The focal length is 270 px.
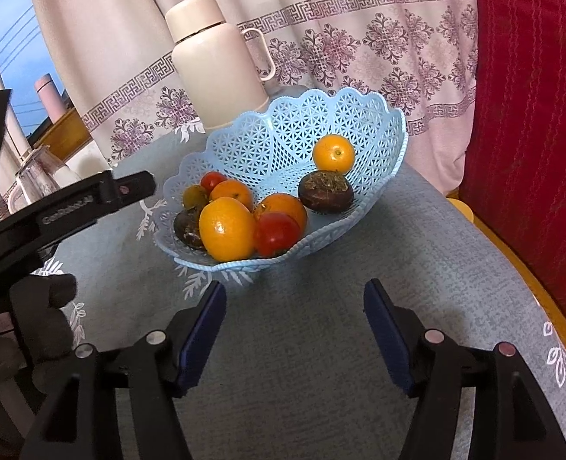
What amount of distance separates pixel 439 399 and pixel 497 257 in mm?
127

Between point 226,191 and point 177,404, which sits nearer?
point 177,404

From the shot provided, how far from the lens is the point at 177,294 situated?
0.668 feet

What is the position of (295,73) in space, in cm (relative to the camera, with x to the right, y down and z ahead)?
(2.8, -40.8, 61.0)

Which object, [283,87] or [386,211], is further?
[283,87]

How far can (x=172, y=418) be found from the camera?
0.044 metres

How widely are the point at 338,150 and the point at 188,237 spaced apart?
0.436 ft

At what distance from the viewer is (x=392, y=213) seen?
18.2 centimetres

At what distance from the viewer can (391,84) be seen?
61.8 centimetres

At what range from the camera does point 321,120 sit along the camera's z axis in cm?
25.7

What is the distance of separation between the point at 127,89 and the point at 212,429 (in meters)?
0.715

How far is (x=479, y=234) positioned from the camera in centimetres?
14.3

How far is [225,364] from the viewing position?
5.66 inches

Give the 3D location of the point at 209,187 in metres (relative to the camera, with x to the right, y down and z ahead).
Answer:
(-0.069, -0.039, 0.238)

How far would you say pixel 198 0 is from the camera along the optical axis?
0.267 m

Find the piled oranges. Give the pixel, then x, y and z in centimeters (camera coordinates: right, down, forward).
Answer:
(228, 229), at (-3.3, 0.0, 15.9)

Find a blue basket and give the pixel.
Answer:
(388, 133)

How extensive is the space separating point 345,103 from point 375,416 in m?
0.250

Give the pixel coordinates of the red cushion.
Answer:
[557,103]

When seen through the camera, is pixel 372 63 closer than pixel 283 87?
No
